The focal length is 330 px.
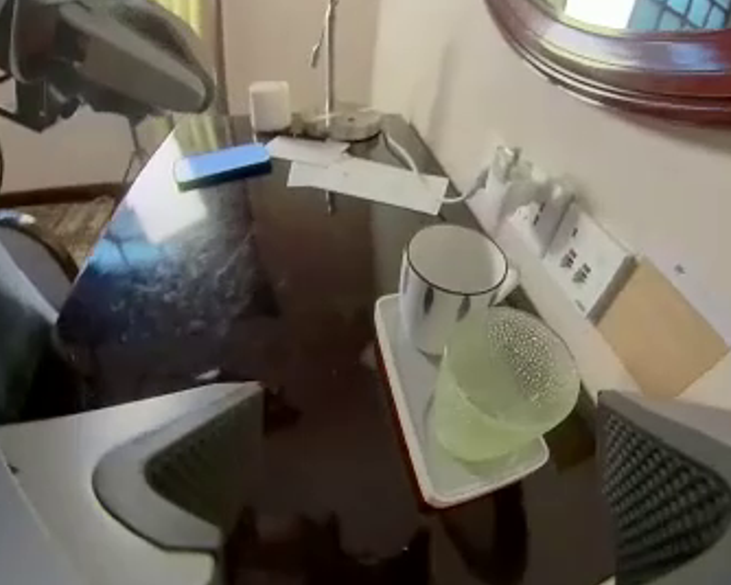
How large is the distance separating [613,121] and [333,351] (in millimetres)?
343

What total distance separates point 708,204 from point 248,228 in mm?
500

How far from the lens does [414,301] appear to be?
236mm

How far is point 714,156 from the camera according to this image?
0.439ft

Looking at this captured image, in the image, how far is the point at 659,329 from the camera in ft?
0.673

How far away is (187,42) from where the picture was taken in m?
0.170

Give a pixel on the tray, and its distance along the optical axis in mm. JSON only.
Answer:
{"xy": [432, 467], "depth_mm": 223}

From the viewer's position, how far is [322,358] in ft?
1.066

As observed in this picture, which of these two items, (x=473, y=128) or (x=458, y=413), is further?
(x=473, y=128)

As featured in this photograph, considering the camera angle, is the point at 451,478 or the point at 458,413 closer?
the point at 458,413

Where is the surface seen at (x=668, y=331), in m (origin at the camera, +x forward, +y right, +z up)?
(0.197, 0.235, -0.043)

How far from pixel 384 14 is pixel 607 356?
1262 millimetres

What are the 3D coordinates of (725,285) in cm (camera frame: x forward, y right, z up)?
(14.5, 24.0, -0.8)

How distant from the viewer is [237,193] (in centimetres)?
50.4

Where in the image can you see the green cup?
(500, 382)

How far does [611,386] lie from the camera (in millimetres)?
264

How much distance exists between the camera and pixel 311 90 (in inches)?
47.18

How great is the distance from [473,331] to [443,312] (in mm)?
37

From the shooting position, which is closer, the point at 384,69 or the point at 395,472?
the point at 395,472
